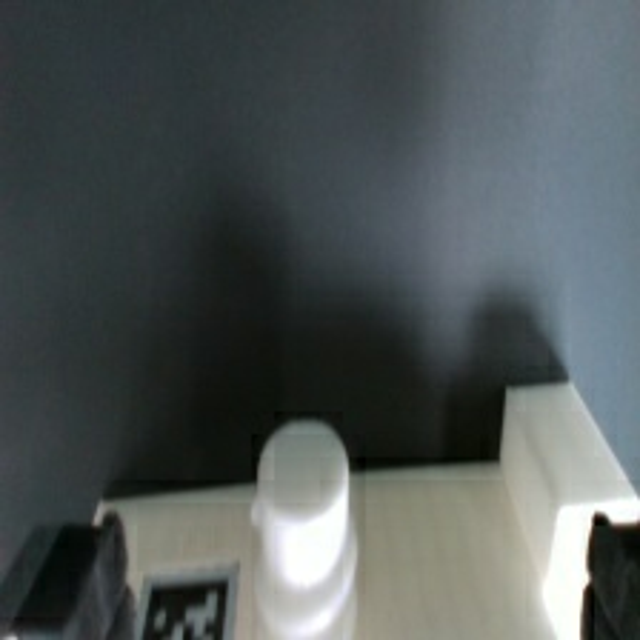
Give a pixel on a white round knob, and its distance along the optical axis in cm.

(307, 515), 9 cm

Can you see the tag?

Yes.

